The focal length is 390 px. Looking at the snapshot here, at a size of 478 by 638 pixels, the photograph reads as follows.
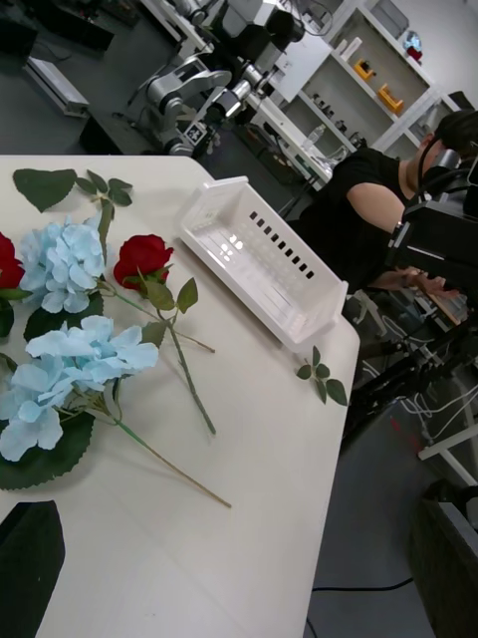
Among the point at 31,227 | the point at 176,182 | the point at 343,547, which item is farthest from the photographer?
the point at 343,547

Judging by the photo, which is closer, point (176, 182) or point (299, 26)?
point (176, 182)

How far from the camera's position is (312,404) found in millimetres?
737

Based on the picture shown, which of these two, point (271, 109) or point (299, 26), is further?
point (271, 109)

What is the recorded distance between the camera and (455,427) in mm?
3308

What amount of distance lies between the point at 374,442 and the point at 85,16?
408.8 cm

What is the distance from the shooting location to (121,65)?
3729 millimetres

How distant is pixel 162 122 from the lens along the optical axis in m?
2.171

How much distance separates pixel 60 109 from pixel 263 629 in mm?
2824

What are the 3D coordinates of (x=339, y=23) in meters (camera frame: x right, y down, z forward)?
(1.310, -3.799, 4.952)

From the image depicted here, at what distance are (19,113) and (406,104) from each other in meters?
4.725

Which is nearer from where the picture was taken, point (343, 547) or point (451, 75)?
point (343, 547)

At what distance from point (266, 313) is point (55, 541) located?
0.660 m

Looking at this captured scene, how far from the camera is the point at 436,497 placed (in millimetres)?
2182

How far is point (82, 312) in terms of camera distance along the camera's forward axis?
1.546ft

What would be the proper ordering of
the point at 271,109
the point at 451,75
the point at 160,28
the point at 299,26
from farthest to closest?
the point at 160,28 > the point at 451,75 > the point at 271,109 > the point at 299,26

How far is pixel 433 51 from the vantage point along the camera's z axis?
15.348 feet

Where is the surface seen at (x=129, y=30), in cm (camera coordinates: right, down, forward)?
(-130.9, -354.0, 472.6)

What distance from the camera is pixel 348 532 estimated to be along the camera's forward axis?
5.690 feet

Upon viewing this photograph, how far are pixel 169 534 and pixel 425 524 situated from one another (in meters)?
0.364

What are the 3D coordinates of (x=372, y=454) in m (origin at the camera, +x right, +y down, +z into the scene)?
(0.801, 0.795, 2.292)

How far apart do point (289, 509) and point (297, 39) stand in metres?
2.252

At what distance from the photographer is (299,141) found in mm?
2975
